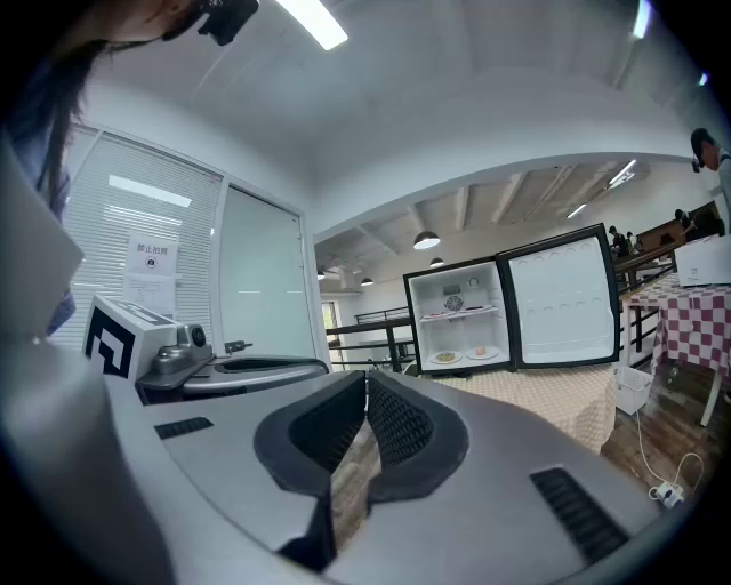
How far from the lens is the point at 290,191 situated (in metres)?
1.81

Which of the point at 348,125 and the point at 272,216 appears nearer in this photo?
the point at 272,216

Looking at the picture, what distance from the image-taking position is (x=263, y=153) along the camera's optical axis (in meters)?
1.50

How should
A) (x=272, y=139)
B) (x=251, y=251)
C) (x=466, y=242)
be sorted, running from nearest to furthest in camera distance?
1. (x=251, y=251)
2. (x=272, y=139)
3. (x=466, y=242)

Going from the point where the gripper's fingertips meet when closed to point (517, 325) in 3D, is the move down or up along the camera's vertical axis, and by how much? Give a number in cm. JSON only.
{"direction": "down", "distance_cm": 9.5}

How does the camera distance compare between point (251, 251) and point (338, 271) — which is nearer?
point (251, 251)

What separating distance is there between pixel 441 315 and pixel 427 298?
19.1 cm

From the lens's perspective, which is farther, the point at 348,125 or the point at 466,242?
the point at 466,242

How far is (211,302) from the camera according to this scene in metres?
0.91

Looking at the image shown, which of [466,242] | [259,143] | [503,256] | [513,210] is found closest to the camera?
[503,256]

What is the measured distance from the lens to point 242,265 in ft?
3.92

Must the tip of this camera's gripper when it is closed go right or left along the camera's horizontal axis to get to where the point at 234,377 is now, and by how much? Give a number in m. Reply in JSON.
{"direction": "left", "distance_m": 0.077}

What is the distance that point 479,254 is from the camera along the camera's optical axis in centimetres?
460.6

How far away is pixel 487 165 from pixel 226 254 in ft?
7.84

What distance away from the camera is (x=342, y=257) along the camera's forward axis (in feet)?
16.18

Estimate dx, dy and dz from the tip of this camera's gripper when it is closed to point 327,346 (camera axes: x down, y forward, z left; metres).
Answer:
(0.610, 1.669, 0.435)

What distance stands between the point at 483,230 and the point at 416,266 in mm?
2396

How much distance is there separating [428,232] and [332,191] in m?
1.88

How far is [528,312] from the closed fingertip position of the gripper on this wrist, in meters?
0.70

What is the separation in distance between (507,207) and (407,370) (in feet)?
15.89

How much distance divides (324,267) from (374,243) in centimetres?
157.6

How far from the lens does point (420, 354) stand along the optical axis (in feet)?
2.37

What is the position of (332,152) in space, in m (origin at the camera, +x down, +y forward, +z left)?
(-1.918, 2.112, 0.509)

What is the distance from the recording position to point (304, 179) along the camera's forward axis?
208.3 centimetres

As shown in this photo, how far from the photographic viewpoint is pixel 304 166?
2.13 metres

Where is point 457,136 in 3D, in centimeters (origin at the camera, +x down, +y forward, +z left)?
(-158.9, 138.1, -95.2)

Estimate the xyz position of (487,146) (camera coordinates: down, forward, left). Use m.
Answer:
(-1.386, 1.243, -1.189)
